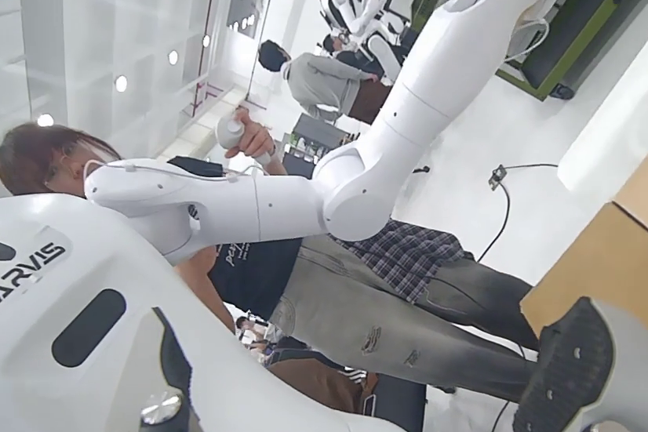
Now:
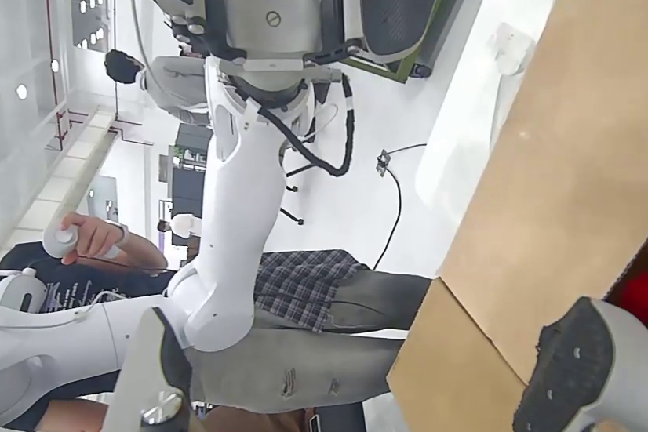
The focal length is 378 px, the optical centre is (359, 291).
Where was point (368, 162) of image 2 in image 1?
[481, 175]
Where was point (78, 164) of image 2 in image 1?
[203, 132]
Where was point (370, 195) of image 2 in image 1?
[476, 206]
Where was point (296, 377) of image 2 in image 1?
[380, 336]
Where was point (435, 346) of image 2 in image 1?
[596, 263]
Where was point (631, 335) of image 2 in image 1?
on the gripper
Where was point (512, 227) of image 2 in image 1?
out of view
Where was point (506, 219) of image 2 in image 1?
out of view
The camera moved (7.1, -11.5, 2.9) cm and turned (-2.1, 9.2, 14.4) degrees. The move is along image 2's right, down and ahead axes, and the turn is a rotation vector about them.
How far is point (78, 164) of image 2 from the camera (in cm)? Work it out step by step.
Same point in image 1: (203, 132)
Lens distortion: small
Corrected for the turn = (203, 132) rotated by (2.1, -9.2, -14.4) degrees = (82, 157)
Disparity in y = 157 - 164 = -7 px, too small to triangulate
Estimated depth: about 476.3 cm
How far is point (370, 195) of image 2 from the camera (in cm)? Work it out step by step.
Same point in image 1: (476, 206)
Lens distortion: small
Corrected for the turn = (476, 206) rotated by (2.1, -9.2, -14.4) degrees = (388, 176)
Disparity in y = 176 - 195 = -19 px
Pixels from centre = 176 - 291 = -115 px
Depth = (focal length * move down - pixels from centre * move ahead) / disparity = (378 * (-11.5) - (-115) * 2.9) / (-19) = (-4347 - (-333.5)) / (-19) = -4013.5 / (-19) = 211.2 cm
